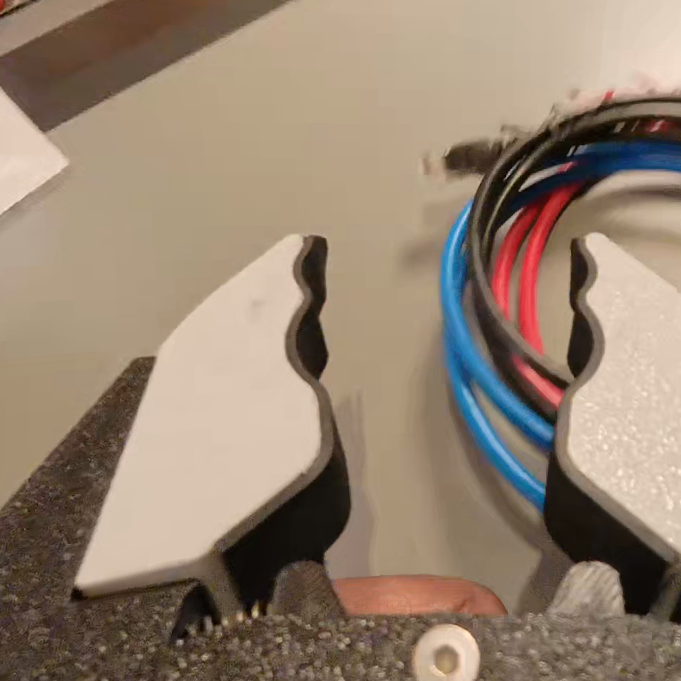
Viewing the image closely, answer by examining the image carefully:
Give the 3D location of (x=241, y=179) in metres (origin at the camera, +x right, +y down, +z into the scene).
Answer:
(-0.045, -0.081, 0.281)

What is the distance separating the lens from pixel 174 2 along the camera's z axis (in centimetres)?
39.7

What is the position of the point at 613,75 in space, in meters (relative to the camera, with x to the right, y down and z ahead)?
(0.122, -0.120, 0.220)

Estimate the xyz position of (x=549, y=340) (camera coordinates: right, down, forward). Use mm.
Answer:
(72, -1, 181)

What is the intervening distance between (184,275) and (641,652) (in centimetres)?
24.3

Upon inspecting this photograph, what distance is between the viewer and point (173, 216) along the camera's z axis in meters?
0.29

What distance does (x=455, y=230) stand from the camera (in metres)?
0.18

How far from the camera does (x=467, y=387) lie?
16.6 cm

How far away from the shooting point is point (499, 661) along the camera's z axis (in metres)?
0.05

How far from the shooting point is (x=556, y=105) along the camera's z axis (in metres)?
0.23

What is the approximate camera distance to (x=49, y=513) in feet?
0.25

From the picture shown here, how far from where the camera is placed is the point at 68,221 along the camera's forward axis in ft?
1.03

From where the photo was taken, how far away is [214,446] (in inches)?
3.18
